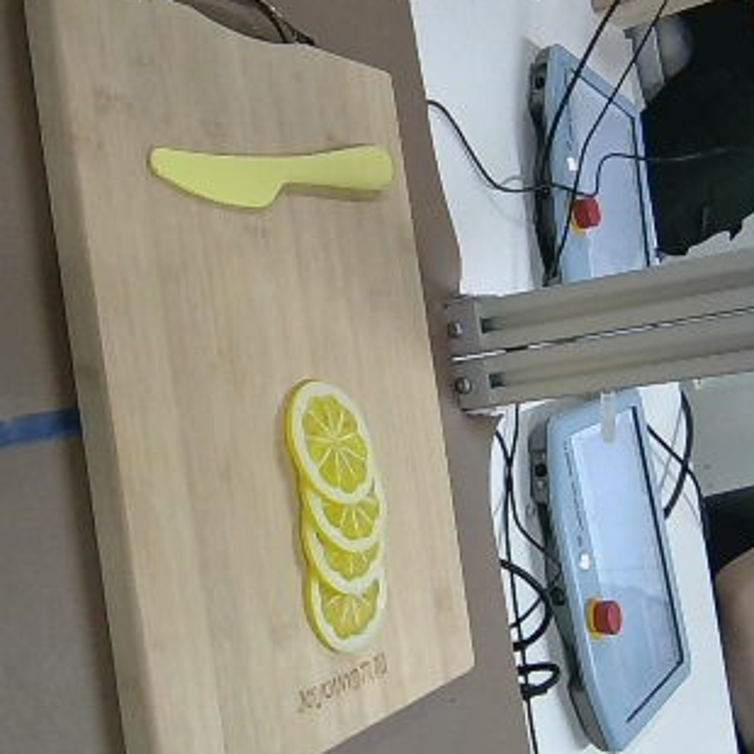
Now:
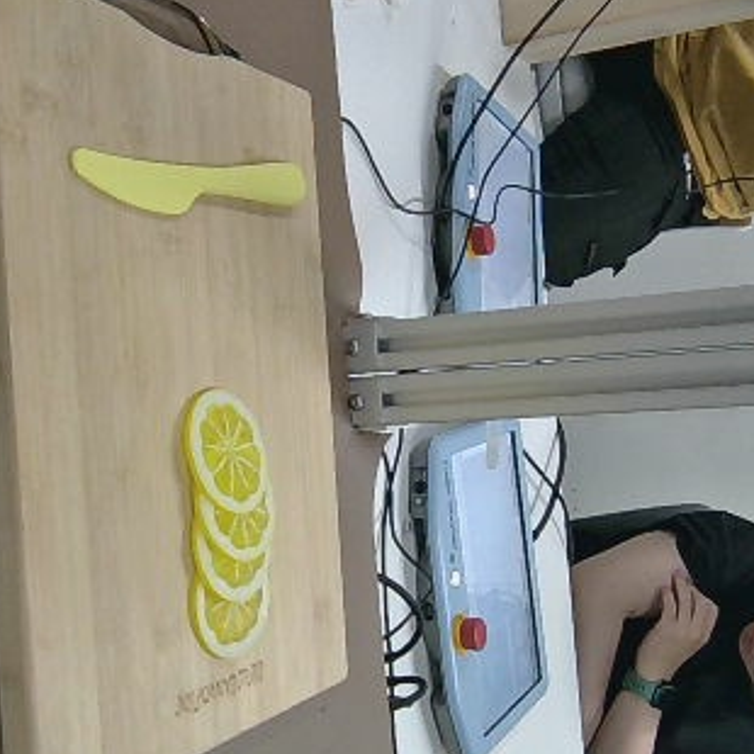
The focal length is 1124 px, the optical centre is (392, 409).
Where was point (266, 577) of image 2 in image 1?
[381, 568]
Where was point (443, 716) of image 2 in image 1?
[583, 703]
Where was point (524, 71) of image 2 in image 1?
[617, 37]
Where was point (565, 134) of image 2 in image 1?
[667, 98]
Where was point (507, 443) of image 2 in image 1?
[628, 419]
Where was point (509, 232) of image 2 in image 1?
[615, 202]
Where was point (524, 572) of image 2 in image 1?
[656, 551]
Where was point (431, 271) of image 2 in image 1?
[536, 249]
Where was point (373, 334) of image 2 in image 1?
[475, 314]
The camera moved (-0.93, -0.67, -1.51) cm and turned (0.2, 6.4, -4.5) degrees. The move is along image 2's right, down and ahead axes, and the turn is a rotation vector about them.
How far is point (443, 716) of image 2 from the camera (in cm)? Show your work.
In image 1: (583, 703)
Lens distortion: small
Without the rotation = (583, 703) rotated by (-0.2, -6.4, 4.5) degrees = (433, 713)
Shift in x = 433 - 443 = -10 px
Pixels from centre = 433 - 392 = 41 px
Depth = (focal length · move right - pixels from centre · move ahead) / shift = (1124 · (-0.93) - 41 · (-1.51)) / (-10) = (-1045.32 - (-61.91)) / (-10) = -983.41 / (-10) = 98.3 cm
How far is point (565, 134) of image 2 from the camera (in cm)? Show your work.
In image 1: (667, 98)
Lens distortion: small
Without the rotation = (667, 98) rotated by (-0.2, -6.4, 4.5) degrees = (560, 126)
Shift in y = 126 - 134 = -8 px, too small to triangulate
Depth ≈ 156.5 cm
